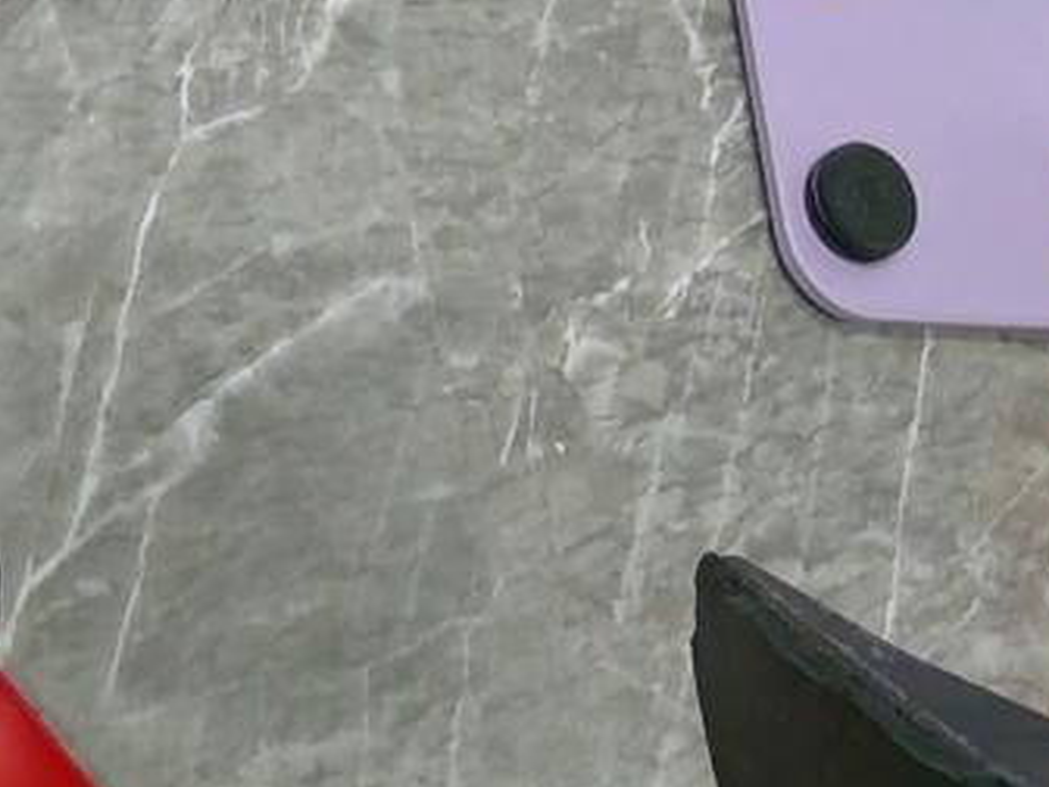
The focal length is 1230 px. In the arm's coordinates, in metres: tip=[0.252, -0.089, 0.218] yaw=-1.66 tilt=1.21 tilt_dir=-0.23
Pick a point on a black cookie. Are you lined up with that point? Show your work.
Black cookie: pixel (863, 188)
Where the gripper would land if lowered vertically: (95, 704)
Gap right in the picture ≈ 0.263 m
Gap up in the picture ≈ 0.199 m
Picture right, in the arm's axes = (cos(yaw), sin(yaw)) = (cos(-1.66), sin(-1.66)) = (-0.089, -0.996)
Picture up, in the arm's axes = (-sin(yaw), cos(yaw)) = (0.996, -0.089)
Move = gap right × picture right + gap up × picture up = 0.263 × (-0.089, -0.996) + 0.199 × (0.996, -0.089) = (0.175, -0.280) m
Target = tip + move = (0.252, -0.089) + (0.175, -0.280) = (0.427, -0.369) m
Length of the move = √(0.175² + (-0.280)²) = 0.330 m
Lined up (within 0.02 m)? 0.330 ≥ 0.02, so no
